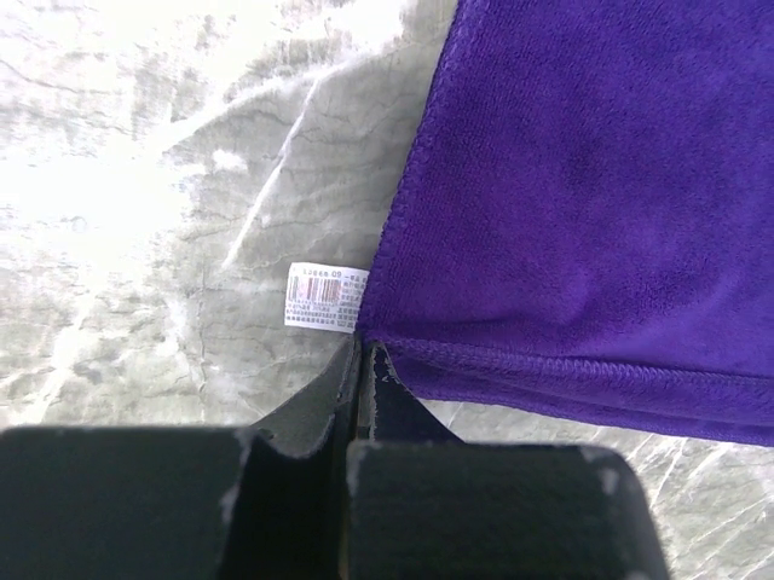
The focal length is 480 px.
Q1. open gripper how much for the small white sewn-in label? Tell me briefly.
A1. Probably around 2.4 cm.

Q2. Estimate the distance from the camera to the plain purple terry towel. Answer in a sentence.
A2. It's about 15.2 cm away.

Q3. Checking: how far is the small white sewn-in label @ (324, 299) from the plain purple terry towel @ (579, 180)? Answer in a sentence.
A3. It's about 9.0 cm.

Q4. From the camera, how far is the small white sewn-in label? Answer in a sentence.
A4. It's roughly 15.2 cm from the lens.

